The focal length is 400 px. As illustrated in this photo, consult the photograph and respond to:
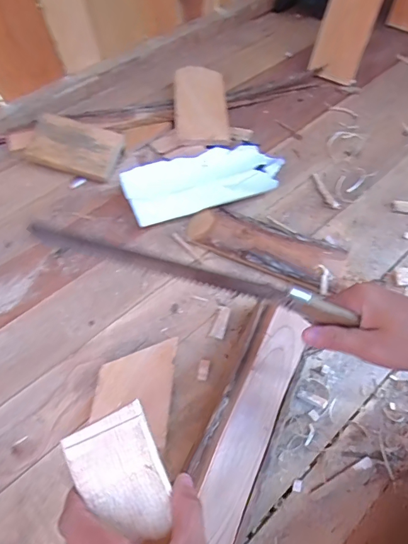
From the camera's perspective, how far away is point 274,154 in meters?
0.737

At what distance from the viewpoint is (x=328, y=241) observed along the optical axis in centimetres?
62.3

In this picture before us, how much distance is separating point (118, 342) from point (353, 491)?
33.7 centimetres

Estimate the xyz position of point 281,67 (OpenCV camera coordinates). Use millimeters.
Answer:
(173, -456, 899)

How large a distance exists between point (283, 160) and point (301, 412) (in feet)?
1.380

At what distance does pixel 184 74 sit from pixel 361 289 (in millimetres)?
620

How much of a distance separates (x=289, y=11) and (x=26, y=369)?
1.012m

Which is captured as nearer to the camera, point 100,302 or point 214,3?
point 100,302

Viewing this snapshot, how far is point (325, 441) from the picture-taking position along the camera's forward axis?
1.581 ft

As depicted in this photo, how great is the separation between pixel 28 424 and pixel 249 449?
0.893 feet

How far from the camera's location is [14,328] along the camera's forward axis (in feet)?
1.793

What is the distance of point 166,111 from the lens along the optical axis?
75.1 centimetres

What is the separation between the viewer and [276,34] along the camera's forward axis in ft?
3.180

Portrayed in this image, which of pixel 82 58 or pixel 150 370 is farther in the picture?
pixel 82 58

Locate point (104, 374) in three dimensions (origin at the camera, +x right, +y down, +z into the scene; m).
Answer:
(-0.126, 0.130, 0.514)

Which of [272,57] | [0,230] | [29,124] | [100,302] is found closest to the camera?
[100,302]

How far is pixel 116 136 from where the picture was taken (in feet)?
2.326

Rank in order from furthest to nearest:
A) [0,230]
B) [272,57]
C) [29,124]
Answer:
1. [272,57]
2. [29,124]
3. [0,230]

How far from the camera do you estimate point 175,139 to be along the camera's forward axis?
2.375 ft

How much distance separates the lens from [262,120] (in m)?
0.774

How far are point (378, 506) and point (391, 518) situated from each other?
0.66 inches

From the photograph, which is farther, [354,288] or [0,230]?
[0,230]

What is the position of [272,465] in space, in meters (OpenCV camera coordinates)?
(0.079, 0.224, 0.467)
